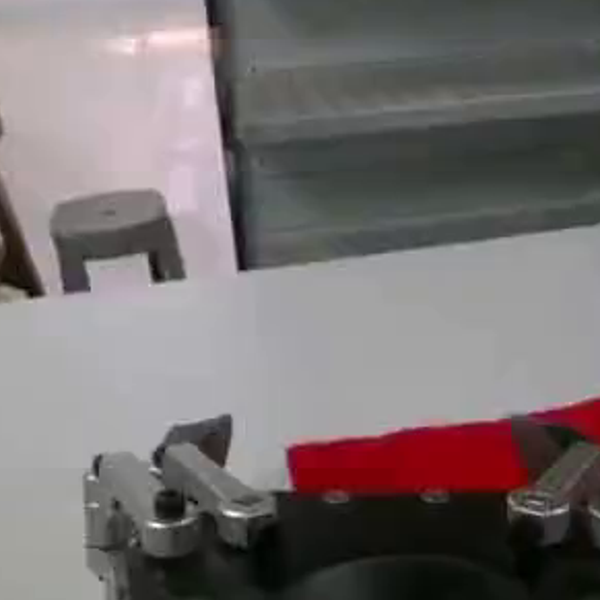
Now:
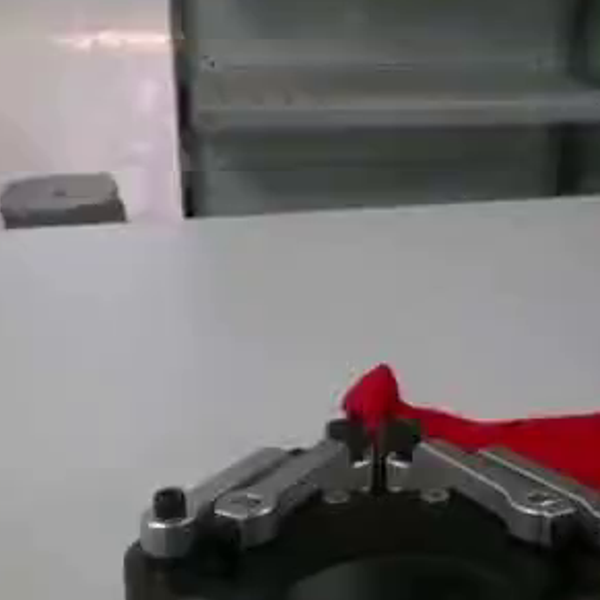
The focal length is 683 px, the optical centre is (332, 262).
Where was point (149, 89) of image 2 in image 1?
[192, 87]
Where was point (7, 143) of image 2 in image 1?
[54, 160]
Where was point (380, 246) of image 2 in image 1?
[448, 303]
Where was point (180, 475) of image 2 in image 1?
out of view
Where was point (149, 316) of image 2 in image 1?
[193, 416]
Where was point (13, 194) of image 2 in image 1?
[62, 217]
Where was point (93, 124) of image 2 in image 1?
[138, 136]
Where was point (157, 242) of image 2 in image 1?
[201, 310]
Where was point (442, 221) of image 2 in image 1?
[515, 264]
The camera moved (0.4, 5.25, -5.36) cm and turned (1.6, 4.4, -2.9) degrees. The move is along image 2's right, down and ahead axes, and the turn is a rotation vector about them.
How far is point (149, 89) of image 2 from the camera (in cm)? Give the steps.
Match in image 1: (192, 87)
Lens distortion: small
Without the rotation = (192, 87) rotated by (-1.6, -4.4, 2.9) degrees = (146, 96)
Shift in y = 96 - 89 = 7 px, too small to triangulate
Depth: about 168.0 cm
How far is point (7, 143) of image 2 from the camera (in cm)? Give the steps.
Match in image 1: (54, 160)
Lens distortion: small
Without the rotation = (54, 160) rotated by (-1.6, -4.4, 2.9) degrees = (-3, 161)
Shift in y = 161 - 143 = 18 px
Pixels from centre = 161 - 262 = -101 px
Depth = (focal length * move down - pixels from centre * move ahead) / shift = (683 * 5.25 - (-101) * (-5.36)) / 18 = (3585.75 - 541.36) / 18 = 3044.39 / 18 = 169.1 cm
